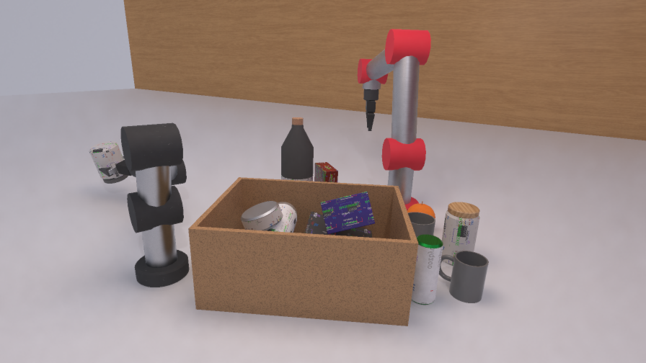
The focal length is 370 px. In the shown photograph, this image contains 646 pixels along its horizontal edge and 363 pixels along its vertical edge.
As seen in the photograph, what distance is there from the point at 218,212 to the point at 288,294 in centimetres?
23.0

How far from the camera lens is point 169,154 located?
0.674 metres

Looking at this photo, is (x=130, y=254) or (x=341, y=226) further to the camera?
(x=130, y=254)

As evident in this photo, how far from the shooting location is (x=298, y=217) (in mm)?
940

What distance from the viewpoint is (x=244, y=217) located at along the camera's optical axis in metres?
0.762

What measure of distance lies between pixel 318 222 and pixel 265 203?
140 millimetres

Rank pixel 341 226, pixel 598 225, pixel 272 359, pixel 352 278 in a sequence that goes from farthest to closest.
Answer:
pixel 598 225 > pixel 341 226 > pixel 352 278 > pixel 272 359

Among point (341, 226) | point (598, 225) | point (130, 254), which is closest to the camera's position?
point (341, 226)

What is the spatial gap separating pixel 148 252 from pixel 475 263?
0.684 meters

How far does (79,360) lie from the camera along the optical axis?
1.891 ft

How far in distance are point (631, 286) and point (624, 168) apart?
1.267 meters

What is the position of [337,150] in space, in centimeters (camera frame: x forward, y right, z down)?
(196.7, 7.9, -16.8)

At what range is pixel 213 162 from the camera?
1668 millimetres

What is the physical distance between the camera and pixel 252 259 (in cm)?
65.6

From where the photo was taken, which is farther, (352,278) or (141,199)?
(141,199)

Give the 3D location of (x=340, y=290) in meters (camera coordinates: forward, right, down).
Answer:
(0.661, 0.032, 0.197)

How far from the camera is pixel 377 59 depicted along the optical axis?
1.300 meters

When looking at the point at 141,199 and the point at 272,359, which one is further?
the point at 141,199

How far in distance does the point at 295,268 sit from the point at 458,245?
416 millimetres

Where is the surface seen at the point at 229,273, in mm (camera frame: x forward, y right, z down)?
(669, -170, 168)

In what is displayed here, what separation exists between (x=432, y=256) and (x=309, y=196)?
1.133 feet

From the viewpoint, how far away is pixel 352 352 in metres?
0.609

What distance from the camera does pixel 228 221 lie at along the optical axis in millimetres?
836
